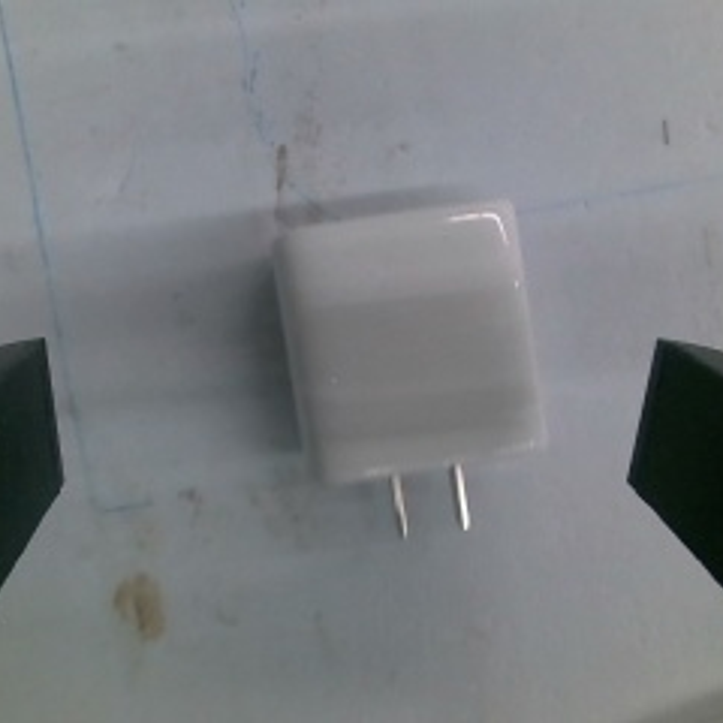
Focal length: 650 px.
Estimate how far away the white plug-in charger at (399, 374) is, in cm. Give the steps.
Physical size ~ 4.8 cm
Endpoints: (297, 388), (530, 357)
Size in pixels = sqrt((530 - 297)**2 + (388 - 357)**2) = 235 px
Distance from the camera = focal length * physical size / size in pixels = 650 * 4.8 / 235 = 13.3 cm
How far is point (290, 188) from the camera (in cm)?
14.7
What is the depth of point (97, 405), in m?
0.149
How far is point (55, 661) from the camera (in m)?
0.150
